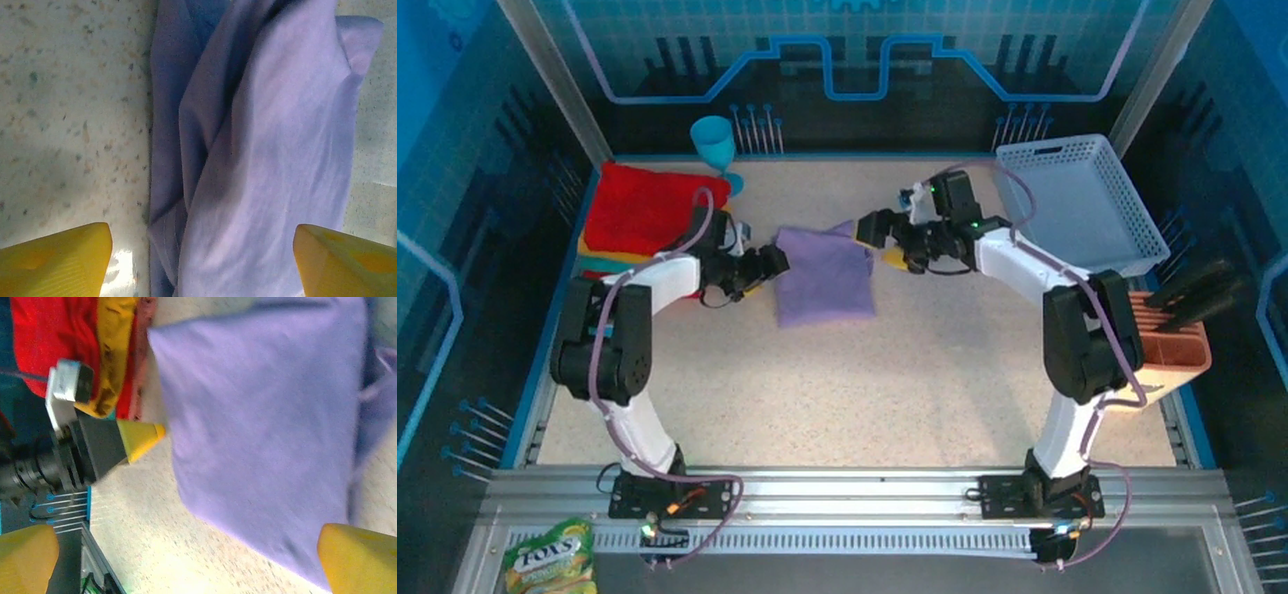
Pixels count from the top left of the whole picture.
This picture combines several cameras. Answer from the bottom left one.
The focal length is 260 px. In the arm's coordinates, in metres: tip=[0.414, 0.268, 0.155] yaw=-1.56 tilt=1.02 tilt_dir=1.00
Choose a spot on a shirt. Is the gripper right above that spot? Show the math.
Shirt: pixel (262, 411)
Going straight down, the gripper lands at: (340, 498)
Offset right in the picture ≈ -0.053 m
Offset up in the picture ≈ 0.060 m
Picture right, in the arm's axes = (cos(yaw), sin(yaw)) = (cos(-1.56), sin(-1.56)) = (0.011, -1.000)
Picture up, in the arm's axes = (-sin(yaw), cos(yaw)) = (1.000, 0.011)
Move = offset right * picture right + offset up * picture up = -0.053 * (0.011, -1.000) + 0.060 * (1.000, 0.011) = (0.059, 0.054) m
Goal = tip + move = (0.414, 0.268) + (0.059, 0.054) = (0.473, 0.322) m
Length of the move = sqrt(0.059^2 + 0.054^2) = 0.080 m
Lined up (within 0.02 m)? 0.080 >= 0.02, so no
